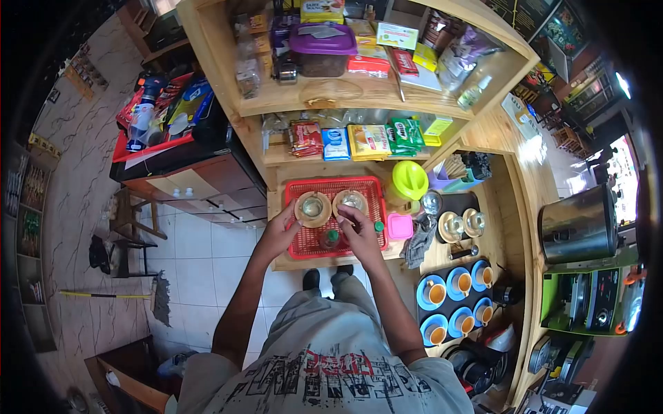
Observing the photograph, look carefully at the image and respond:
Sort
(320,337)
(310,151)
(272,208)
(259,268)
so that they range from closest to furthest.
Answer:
(320,337), (259,268), (310,151), (272,208)

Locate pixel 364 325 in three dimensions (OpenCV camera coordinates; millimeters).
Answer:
(84, 250, 441)

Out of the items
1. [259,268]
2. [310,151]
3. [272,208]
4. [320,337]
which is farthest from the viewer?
[272,208]

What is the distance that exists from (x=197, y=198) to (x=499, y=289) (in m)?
1.360

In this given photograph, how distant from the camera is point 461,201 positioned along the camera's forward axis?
85.5 centimetres

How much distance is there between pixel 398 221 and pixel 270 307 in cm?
119.6

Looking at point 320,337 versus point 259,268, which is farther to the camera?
point 259,268

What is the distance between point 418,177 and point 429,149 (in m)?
0.108

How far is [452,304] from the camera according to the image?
2.431 ft

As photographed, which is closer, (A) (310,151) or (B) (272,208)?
(A) (310,151)

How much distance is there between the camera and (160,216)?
54.53 inches

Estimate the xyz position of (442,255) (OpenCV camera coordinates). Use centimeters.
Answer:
(48.7, 16.4, 80.3)

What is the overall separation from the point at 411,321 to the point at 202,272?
61.42 inches

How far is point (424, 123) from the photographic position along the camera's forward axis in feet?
1.723

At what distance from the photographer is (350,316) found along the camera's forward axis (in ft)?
1.417

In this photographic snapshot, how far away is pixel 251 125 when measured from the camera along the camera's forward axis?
43.3 centimetres

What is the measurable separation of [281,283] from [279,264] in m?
0.749

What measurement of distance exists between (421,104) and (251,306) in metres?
0.567

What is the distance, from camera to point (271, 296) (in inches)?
56.56

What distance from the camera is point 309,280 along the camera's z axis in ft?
4.804

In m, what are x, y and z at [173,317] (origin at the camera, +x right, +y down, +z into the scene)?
(-1.336, 0.870, 1.305)

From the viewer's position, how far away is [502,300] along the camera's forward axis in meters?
0.689

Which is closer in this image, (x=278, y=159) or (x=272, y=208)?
(x=278, y=159)
